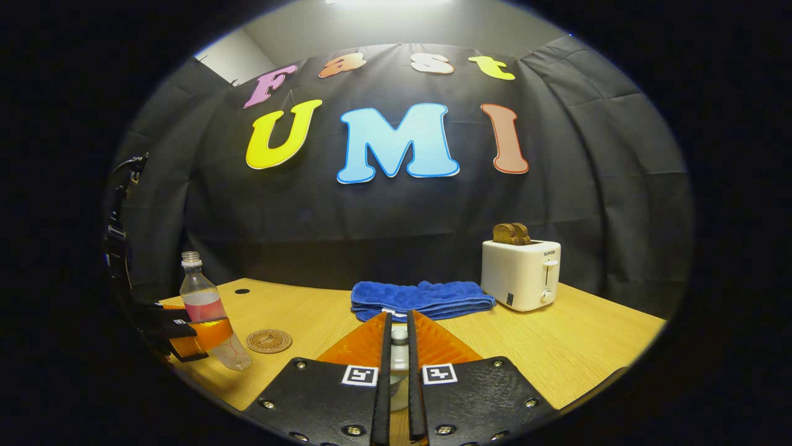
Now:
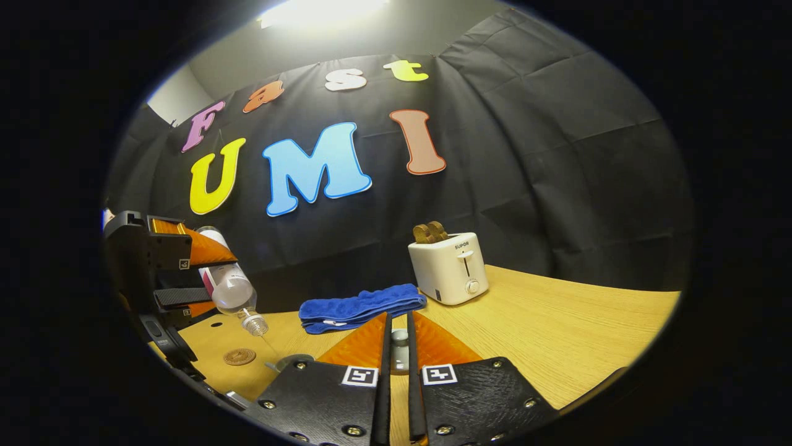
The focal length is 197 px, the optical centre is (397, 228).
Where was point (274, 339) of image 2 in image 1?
[317, 322]
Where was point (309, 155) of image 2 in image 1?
[394, 128]
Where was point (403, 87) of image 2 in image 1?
[491, 82]
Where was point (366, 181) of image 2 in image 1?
[454, 166]
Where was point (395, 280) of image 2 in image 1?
[457, 276]
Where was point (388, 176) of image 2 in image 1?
[473, 167]
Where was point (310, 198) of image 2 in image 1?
[390, 172]
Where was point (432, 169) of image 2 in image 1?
[516, 170]
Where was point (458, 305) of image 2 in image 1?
[527, 312]
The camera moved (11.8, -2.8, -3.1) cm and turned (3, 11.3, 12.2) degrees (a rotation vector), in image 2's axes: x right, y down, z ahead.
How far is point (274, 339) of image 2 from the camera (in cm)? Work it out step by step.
Match in image 1: (317, 322)
Lens distortion: too large to triangulate
Estimated depth ≈ 35.8 cm
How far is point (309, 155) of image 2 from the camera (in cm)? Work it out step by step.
Match in image 1: (394, 128)
Lens distortion: too large to triangulate
Estimated depth ≈ 64.6 cm
